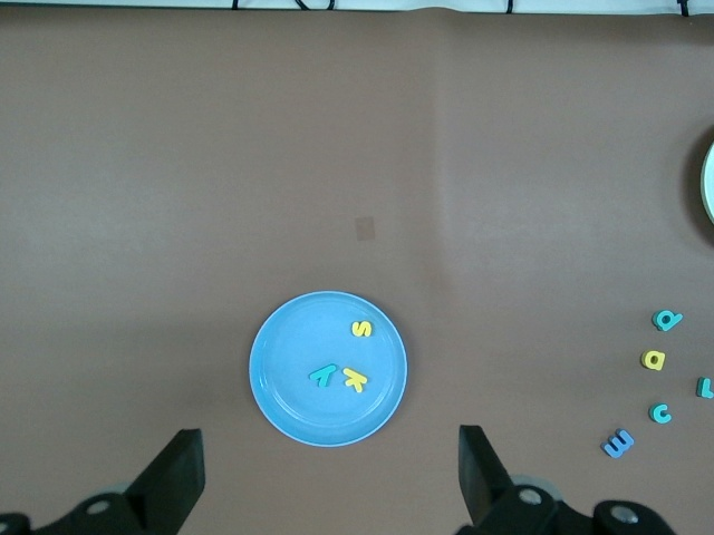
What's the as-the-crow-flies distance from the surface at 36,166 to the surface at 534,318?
683 mm.
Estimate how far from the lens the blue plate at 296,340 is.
560 mm.
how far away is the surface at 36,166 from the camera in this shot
560 mm.
